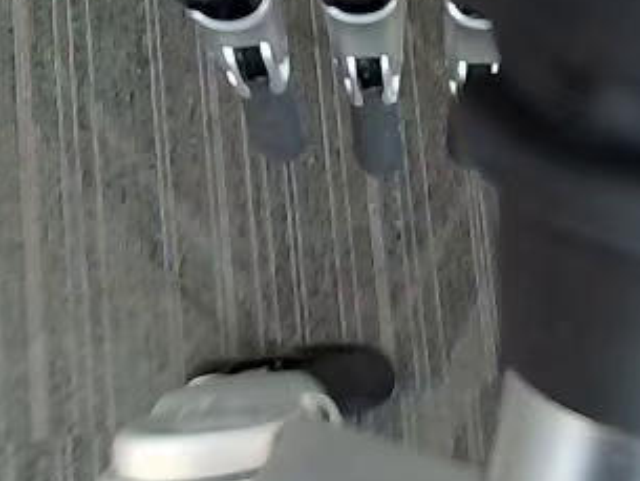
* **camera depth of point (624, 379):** 6 centimeters
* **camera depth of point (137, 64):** 68 centimeters
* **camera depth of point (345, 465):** 19 centimeters
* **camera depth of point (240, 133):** 67 centimeters
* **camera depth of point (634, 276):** 6 centimeters
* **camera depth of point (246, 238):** 65 centimeters
